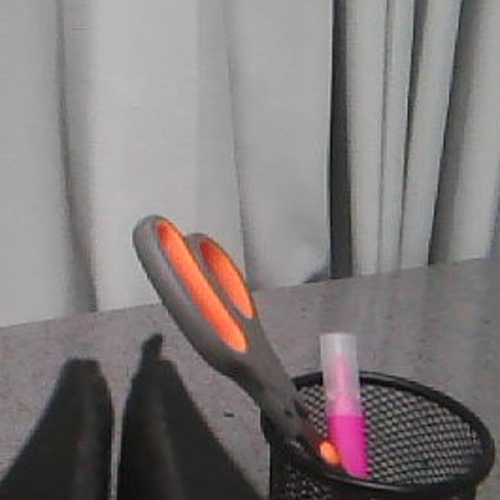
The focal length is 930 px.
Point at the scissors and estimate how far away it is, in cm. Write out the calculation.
Location: (202, 289)
Opposite edges: (160, 217), (293, 439)
Apparent size = √((293 - 160)² + (439 - 217)²) = 259 px
Physical size ≈ 10.1 cm
Depth = focal length · physical size / apparent size = 930 · 10.1 / 259 = 36.3 cm
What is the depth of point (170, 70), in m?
0.653
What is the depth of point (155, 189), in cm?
68.2
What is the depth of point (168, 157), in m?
0.675
